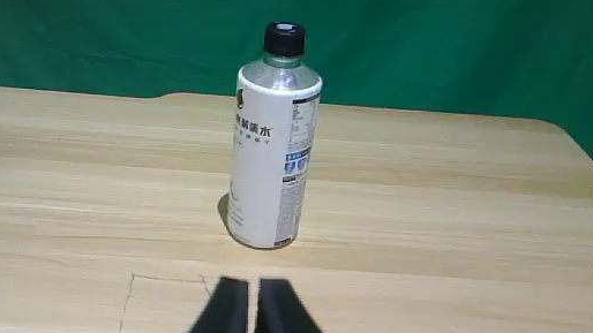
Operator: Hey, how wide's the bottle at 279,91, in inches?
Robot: 2.4in
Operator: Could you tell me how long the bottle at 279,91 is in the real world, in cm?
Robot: 19.2cm
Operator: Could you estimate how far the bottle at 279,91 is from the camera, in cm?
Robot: 41.2cm
